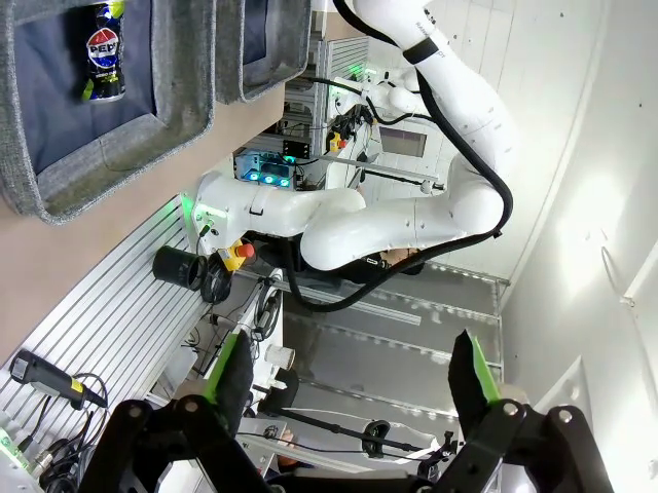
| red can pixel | no red can in this image |
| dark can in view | yes |
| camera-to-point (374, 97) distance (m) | 1.74 |
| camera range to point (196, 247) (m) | 0.88 |
